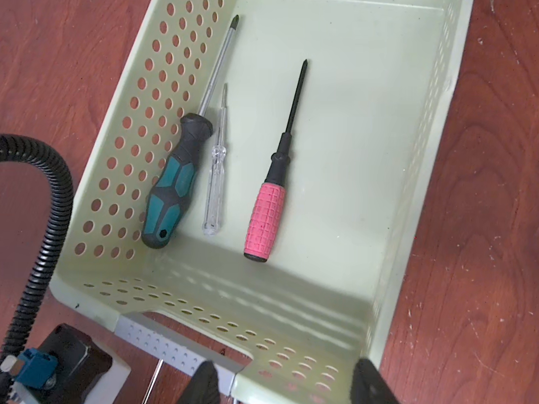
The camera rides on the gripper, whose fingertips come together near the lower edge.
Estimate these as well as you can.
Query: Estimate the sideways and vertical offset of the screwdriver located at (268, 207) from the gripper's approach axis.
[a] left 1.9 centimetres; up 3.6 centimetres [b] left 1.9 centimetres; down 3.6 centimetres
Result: [b] left 1.9 centimetres; down 3.6 centimetres
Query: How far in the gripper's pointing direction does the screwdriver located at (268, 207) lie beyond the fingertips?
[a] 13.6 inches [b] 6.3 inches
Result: [b] 6.3 inches
